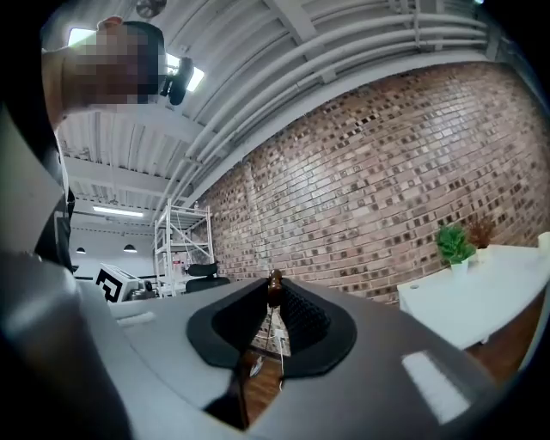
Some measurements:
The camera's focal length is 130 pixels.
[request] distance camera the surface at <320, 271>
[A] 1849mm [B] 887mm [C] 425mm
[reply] B
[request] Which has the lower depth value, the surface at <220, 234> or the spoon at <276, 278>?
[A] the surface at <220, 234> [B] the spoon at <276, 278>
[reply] B
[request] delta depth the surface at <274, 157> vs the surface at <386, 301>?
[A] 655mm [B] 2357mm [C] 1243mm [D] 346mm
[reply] A
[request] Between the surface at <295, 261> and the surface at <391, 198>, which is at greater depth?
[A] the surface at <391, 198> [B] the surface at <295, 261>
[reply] B
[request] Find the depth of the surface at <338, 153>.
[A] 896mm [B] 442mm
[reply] A
